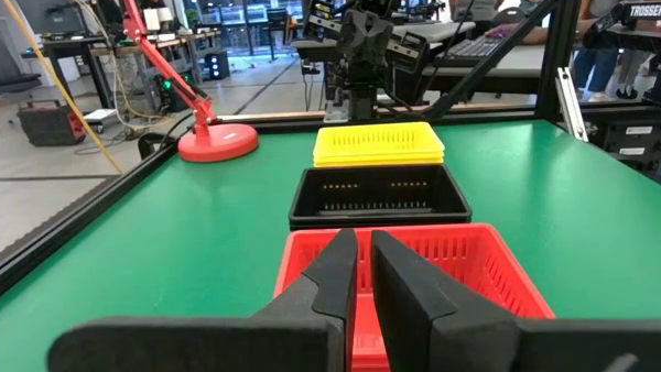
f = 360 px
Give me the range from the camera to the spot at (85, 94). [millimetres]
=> 4760 mm.
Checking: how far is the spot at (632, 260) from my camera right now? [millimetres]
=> 320 mm.
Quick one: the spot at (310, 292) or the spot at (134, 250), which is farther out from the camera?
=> The spot at (134, 250).
